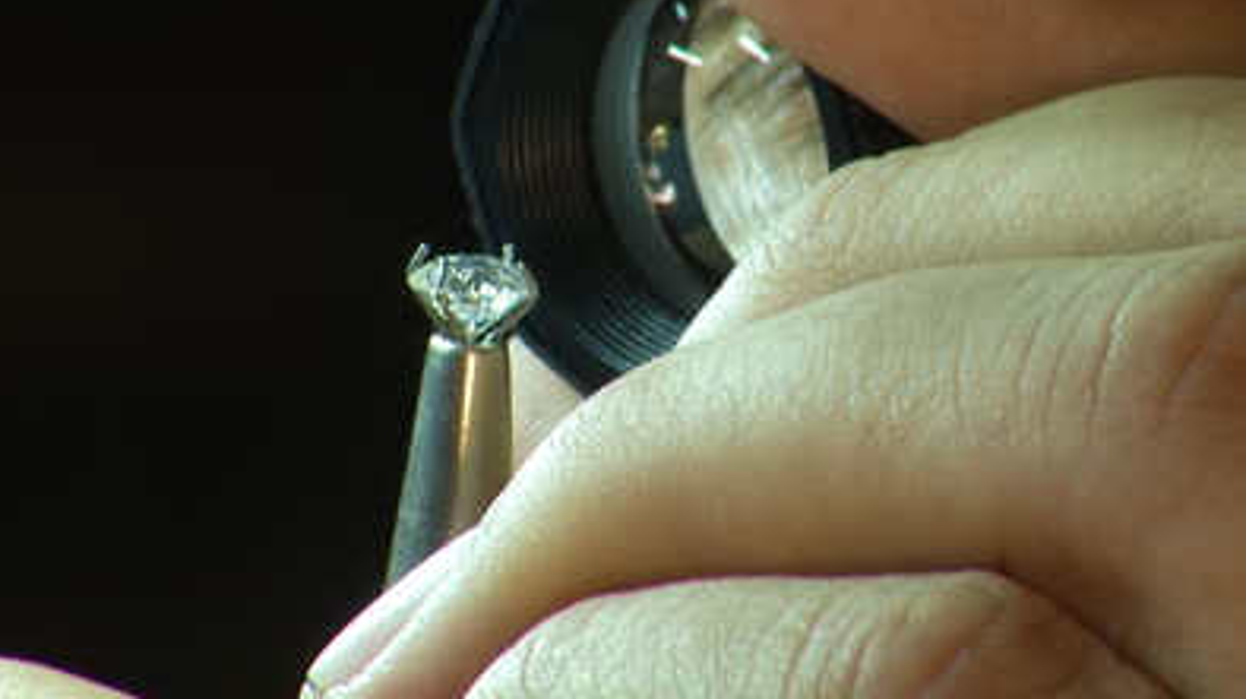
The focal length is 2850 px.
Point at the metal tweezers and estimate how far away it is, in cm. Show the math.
Pixel: (460, 400)
Opposite edges: (400, 577), (485, 257)
Span in pixels = sqrt((485 - 400)**2 + (577 - 257)**2) = 331 px
Actual span ~ 1.8 cm
Distance from the camera = focal length * actual span / span in pixels = 2850 * 1.8 / 331 = 15.5 cm
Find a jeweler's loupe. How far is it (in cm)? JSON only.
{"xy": [634, 134], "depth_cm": 18.8}
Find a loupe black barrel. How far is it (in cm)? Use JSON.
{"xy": [555, 140], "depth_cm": 18.2}
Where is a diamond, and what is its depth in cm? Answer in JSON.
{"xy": [472, 295], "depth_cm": 15.4}
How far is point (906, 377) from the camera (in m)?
0.117
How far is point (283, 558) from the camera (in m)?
0.251
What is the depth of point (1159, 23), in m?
0.126
